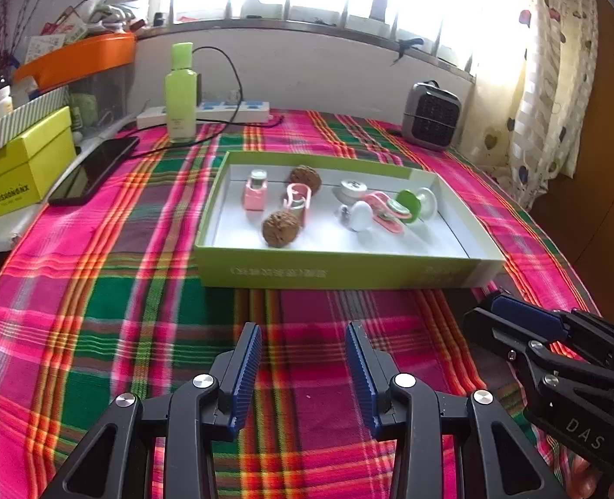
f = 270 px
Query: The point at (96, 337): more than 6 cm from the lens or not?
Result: yes
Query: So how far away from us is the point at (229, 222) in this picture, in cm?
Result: 21.9 cm
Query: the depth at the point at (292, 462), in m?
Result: 0.100 m
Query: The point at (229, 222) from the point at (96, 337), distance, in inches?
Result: 5.5 in
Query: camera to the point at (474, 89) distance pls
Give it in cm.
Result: 59.6 cm
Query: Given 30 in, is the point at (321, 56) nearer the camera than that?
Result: yes
